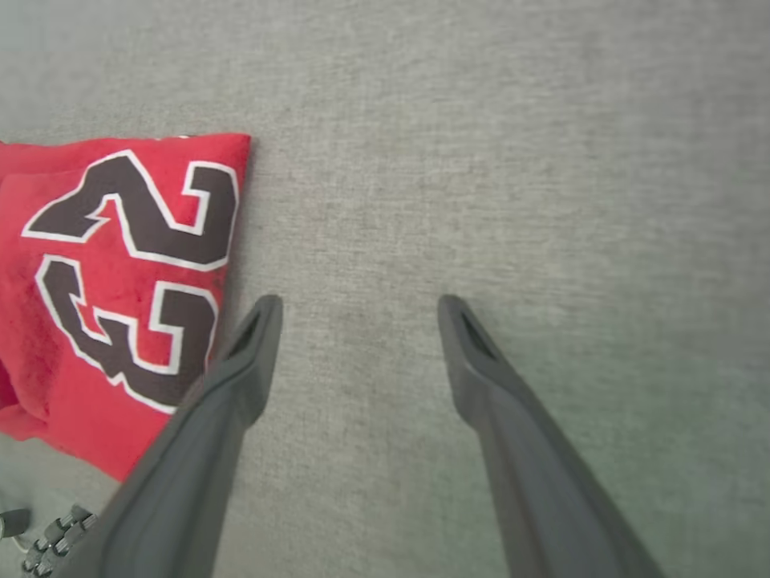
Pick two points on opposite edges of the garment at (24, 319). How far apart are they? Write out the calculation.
True size ≈ 13.9 cm
Edge pixels: (4, 432), (55, 147)
Size in pixels = √((55 − 4)² + (432 − 147)²) = 290 px
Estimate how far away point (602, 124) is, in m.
0.11
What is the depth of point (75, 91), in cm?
22.2
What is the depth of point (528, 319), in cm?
10.8
